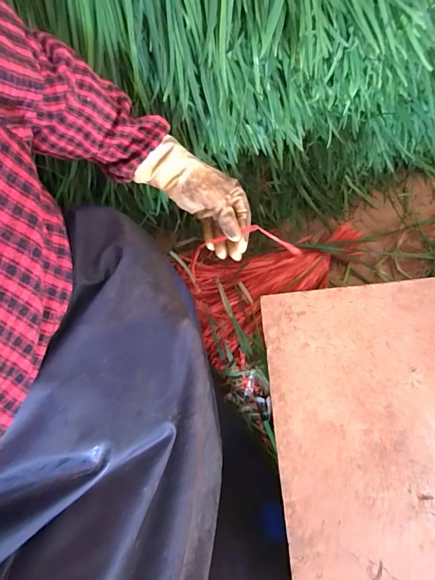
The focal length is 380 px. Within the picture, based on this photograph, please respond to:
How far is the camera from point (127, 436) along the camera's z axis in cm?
32.4

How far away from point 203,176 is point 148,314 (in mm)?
198

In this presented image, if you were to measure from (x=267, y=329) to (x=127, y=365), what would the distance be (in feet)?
0.67

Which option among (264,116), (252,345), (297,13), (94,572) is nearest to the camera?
(94,572)

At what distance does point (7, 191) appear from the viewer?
239mm

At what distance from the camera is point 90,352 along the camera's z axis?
1.066 feet

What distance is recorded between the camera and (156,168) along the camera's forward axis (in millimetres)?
461

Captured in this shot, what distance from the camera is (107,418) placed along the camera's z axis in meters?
0.32

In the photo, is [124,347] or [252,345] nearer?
[124,347]

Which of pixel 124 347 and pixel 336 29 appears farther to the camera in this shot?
pixel 336 29

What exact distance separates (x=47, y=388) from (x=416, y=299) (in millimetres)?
416

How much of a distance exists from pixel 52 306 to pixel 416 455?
0.43m

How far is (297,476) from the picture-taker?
18.10 inches

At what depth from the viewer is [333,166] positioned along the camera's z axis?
720 millimetres

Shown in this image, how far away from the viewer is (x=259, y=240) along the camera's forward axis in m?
0.76

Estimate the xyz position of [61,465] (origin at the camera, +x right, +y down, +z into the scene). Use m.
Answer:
(-0.112, 0.128, 0.312)

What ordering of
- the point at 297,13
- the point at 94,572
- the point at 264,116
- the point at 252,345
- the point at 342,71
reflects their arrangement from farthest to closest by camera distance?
the point at 252,345
the point at 264,116
the point at 342,71
the point at 297,13
the point at 94,572

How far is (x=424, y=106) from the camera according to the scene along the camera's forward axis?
0.59 m

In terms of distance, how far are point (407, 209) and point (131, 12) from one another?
60.4cm

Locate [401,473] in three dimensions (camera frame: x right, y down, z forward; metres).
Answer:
(0.220, 0.213, 0.442)

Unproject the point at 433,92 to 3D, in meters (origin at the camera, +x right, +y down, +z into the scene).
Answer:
(0.372, -0.339, 0.592)

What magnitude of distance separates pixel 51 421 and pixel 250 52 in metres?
0.49

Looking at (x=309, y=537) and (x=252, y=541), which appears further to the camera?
(x=252, y=541)
